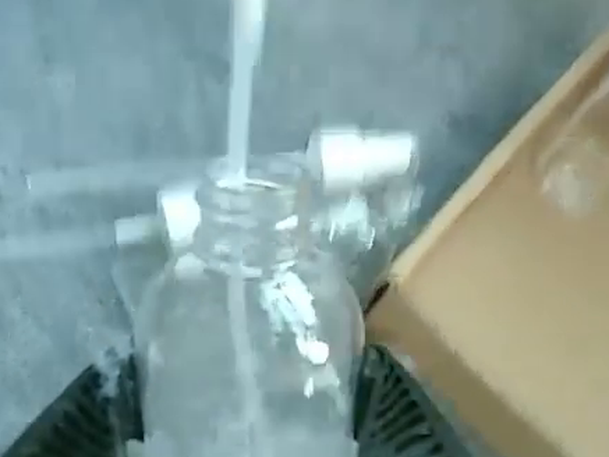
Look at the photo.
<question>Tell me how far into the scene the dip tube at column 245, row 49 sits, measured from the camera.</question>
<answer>27.7 cm.</answer>
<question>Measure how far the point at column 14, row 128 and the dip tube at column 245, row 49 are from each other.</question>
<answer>10.2 cm.</answer>
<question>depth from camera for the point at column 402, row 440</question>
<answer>9.9 cm.</answer>
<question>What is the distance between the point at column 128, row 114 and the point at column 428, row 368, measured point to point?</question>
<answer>15.3 cm.</answer>
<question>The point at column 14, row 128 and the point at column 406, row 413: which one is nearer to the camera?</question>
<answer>The point at column 406, row 413.</answer>
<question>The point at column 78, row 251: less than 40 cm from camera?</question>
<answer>Yes.</answer>
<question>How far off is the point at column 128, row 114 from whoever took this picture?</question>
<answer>25.5 cm.</answer>
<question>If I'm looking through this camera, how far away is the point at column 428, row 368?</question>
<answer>21.7 cm.</answer>
